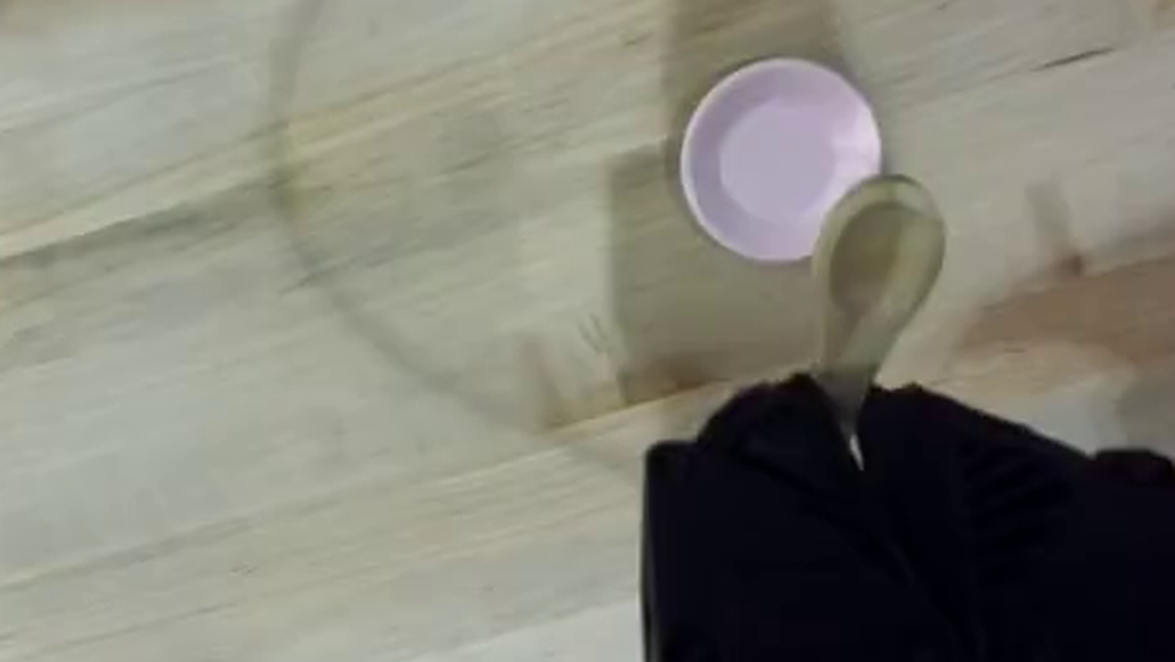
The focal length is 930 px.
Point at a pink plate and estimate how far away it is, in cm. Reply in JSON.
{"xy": [780, 146], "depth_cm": 37.2}
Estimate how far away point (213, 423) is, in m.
0.400
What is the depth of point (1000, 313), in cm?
39.8
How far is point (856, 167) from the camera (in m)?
0.371
